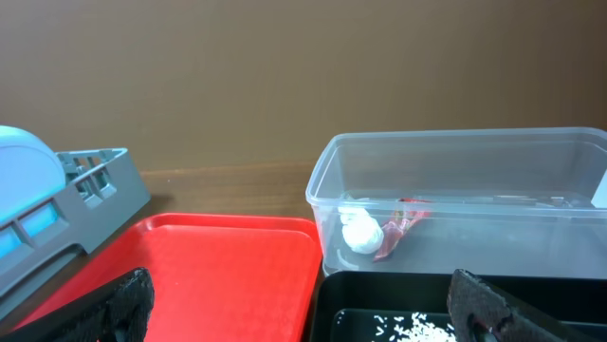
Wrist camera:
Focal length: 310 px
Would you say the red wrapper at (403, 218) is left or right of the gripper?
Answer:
right
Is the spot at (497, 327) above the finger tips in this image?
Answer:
no
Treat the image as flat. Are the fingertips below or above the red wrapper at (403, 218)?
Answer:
below
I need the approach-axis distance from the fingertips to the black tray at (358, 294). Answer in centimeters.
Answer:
14.8 centimeters
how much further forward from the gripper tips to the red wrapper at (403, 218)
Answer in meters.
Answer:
0.162 meters
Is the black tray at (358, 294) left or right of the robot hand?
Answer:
right
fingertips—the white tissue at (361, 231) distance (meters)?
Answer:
0.215 meters
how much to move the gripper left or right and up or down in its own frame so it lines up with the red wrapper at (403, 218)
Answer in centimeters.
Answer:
right 9.1 centimeters / down 8.3 centimeters
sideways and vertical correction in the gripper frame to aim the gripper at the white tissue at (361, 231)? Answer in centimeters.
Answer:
right 5.8 centimeters / down 10.7 centimeters
